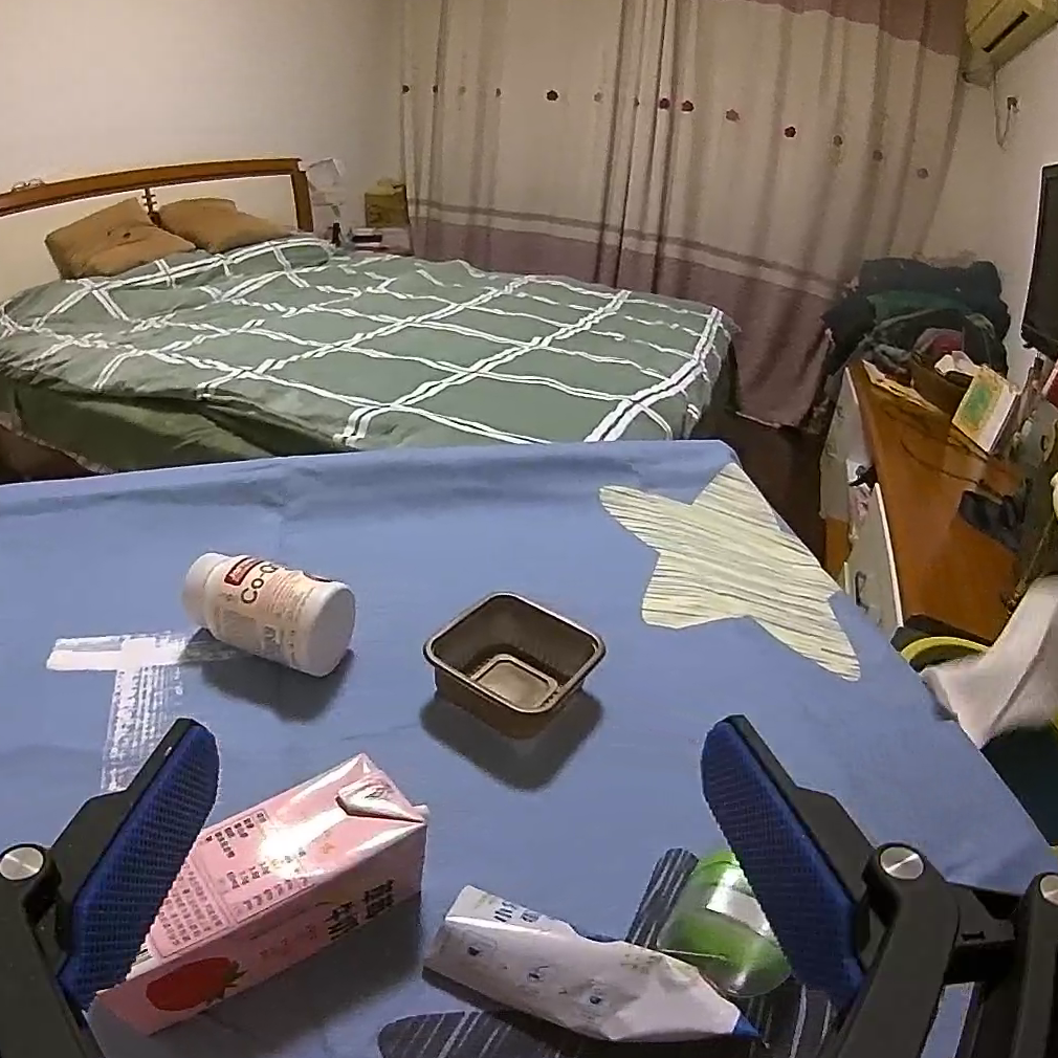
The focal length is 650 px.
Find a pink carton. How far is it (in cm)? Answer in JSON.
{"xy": [290, 883], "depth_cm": 16.7}
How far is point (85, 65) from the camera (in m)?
1.544
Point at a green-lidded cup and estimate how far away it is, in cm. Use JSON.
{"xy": [720, 925], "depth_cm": 16.9}
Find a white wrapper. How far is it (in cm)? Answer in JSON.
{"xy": [583, 977], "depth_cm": 17.0}
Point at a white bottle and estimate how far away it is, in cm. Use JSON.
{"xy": [269, 597], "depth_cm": 28.9}
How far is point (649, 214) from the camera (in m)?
2.589
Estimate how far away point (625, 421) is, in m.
1.017
